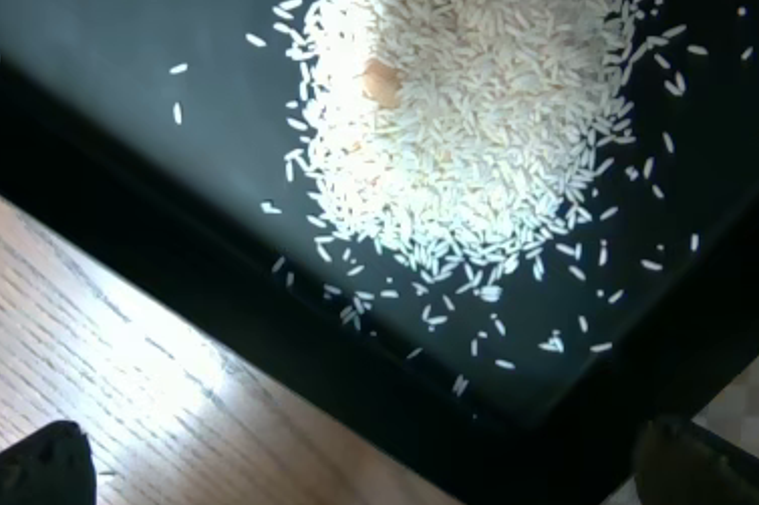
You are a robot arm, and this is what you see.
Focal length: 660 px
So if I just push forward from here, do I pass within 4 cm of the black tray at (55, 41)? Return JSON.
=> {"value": false}
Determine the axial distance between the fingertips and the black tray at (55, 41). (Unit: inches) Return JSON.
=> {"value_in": 5.3}
